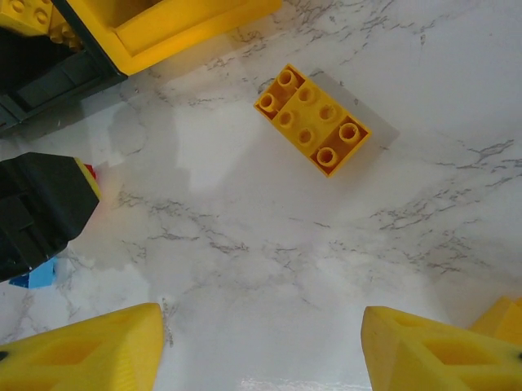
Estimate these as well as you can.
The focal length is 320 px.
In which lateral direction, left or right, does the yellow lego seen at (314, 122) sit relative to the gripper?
right
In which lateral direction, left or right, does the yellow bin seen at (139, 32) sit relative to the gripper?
left
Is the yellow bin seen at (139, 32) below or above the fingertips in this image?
above
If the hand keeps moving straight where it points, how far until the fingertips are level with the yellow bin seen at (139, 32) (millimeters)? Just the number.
156
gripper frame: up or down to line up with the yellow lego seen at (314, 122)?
up
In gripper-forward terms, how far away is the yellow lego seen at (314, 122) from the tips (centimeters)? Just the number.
10.2
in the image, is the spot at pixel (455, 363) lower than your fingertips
yes
